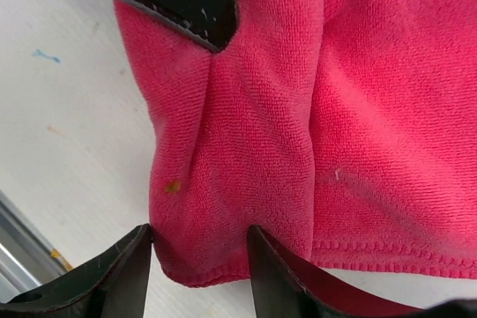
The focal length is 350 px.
The approach depth from the fingertips to the pink towel near x=324, y=131 is about 29 mm.
The off-center distance of the pink towel near x=324, y=131 from the gripper centerline is 52 mm right.
